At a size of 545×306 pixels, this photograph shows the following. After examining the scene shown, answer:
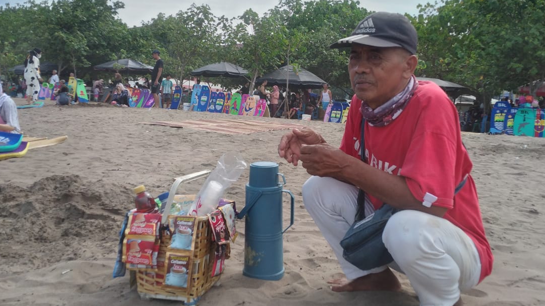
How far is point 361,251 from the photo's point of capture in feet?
6.67

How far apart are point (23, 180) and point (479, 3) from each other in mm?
14739

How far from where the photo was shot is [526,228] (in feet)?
11.4

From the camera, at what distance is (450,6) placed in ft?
63.0

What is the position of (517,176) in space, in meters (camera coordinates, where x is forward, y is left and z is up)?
(5.57, -3.26, -0.31)

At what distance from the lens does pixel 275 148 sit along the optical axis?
6.49m

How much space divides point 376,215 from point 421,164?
39 centimetres

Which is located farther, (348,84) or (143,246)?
(348,84)

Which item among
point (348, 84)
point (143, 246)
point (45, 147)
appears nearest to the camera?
point (143, 246)

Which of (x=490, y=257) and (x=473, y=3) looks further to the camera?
(x=473, y=3)

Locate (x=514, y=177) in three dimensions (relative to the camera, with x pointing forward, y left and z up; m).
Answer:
(5.50, -3.18, -0.32)

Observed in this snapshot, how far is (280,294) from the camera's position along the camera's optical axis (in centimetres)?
227

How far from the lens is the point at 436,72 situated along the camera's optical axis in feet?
76.6

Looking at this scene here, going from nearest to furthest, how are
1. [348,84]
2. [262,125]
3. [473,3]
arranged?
[262,125], [473,3], [348,84]

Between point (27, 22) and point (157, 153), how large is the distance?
89.5 ft

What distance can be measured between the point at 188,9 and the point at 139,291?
65.4ft

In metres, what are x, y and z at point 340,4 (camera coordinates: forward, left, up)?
(33.57, -5.46, 11.95)

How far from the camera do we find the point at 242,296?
2.21 meters

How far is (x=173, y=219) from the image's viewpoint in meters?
2.04

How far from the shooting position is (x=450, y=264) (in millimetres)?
1769

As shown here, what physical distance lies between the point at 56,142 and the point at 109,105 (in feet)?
33.7

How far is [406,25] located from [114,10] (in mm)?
31747
